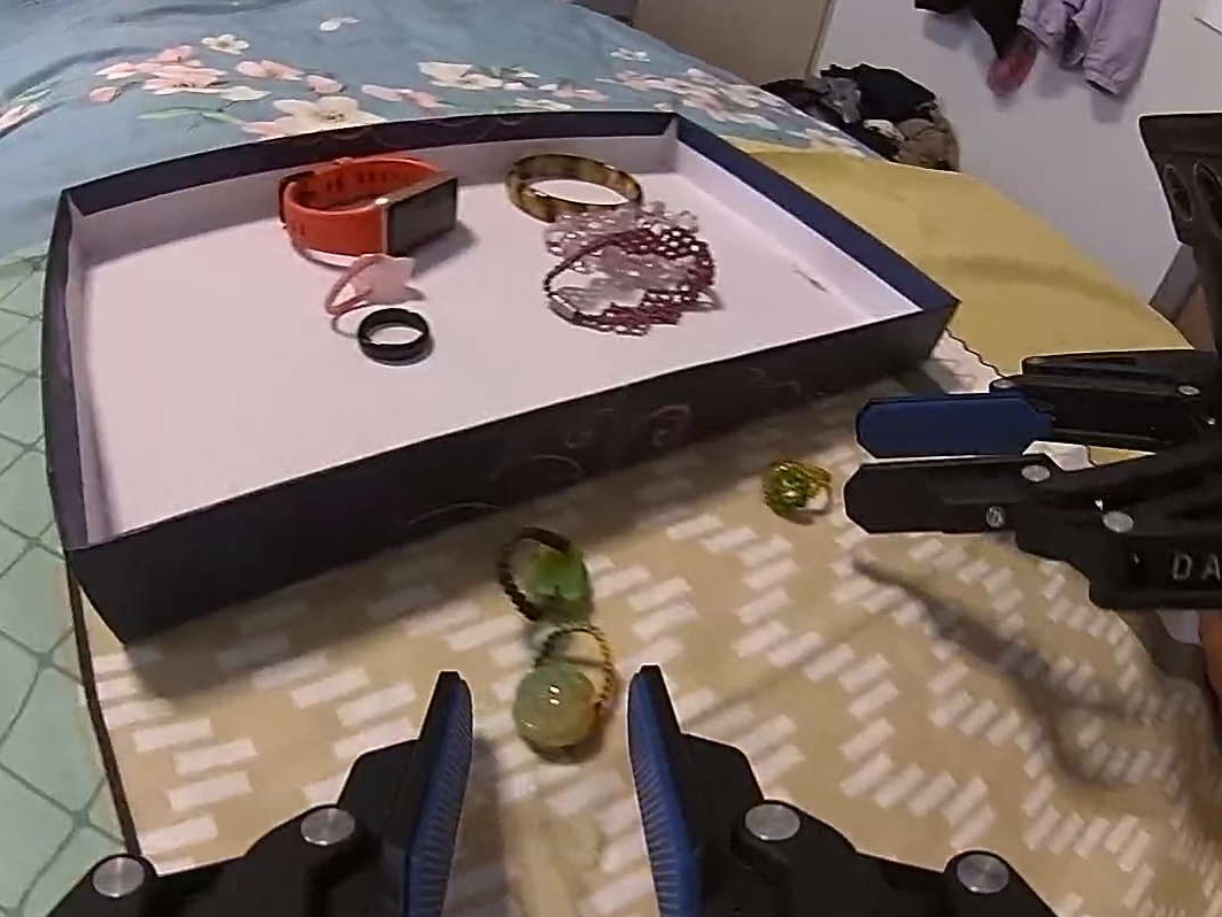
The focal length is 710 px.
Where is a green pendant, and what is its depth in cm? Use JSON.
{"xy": [555, 701], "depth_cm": 13.4}
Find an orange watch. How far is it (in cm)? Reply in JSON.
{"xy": [415, 198], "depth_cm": 22.2}
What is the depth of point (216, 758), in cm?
11.8
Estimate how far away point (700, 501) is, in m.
0.18
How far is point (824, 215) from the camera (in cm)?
27.7
